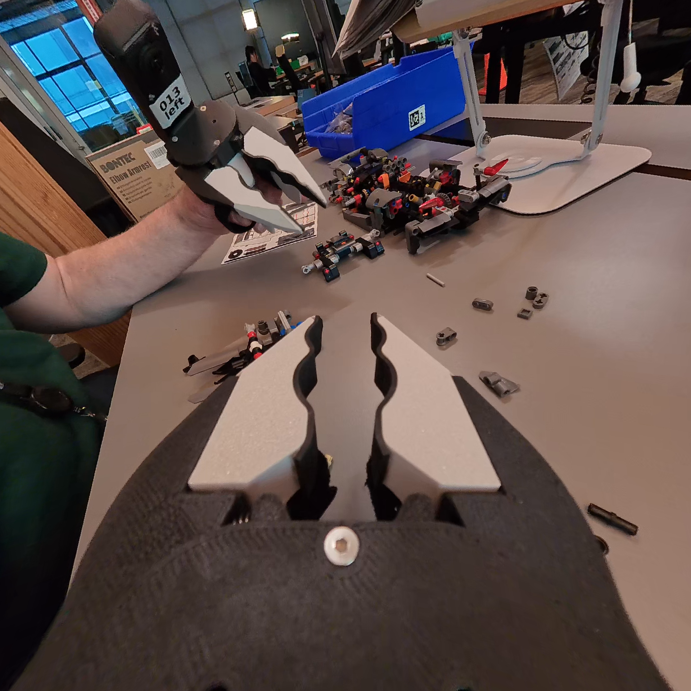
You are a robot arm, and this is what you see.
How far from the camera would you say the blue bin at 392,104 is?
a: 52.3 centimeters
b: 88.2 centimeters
a
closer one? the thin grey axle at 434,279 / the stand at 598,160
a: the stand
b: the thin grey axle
b
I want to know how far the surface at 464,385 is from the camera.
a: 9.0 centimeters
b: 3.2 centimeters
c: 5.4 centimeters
a
